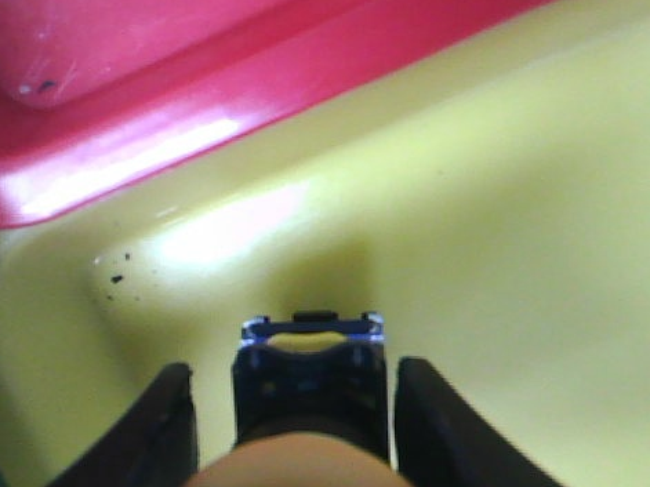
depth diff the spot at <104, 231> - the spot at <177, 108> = 2.7 centimeters
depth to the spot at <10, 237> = 13.8 centimeters
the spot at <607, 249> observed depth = 16.2 centimeters
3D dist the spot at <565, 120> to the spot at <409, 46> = 5.1 centimeters
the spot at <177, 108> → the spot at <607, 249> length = 10.3 centimeters
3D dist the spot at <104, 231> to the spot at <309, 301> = 5.1 centimeters
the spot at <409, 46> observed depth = 12.4 centimeters
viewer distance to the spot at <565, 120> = 15.7 centimeters
